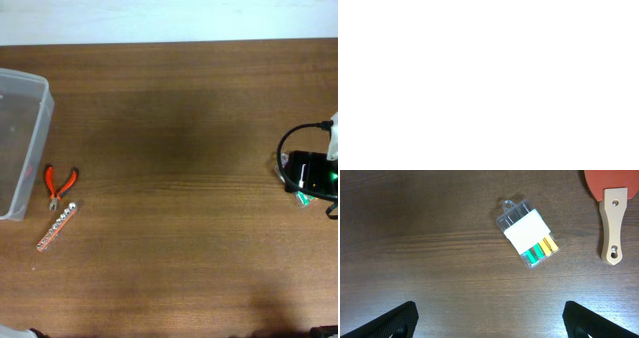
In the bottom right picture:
Query: Robot, how far are your fingertips from the paddle seen at (610, 226)? [millimeters] Tell me briefly.
Result: About 278 mm from the paddle seen at (610, 226).
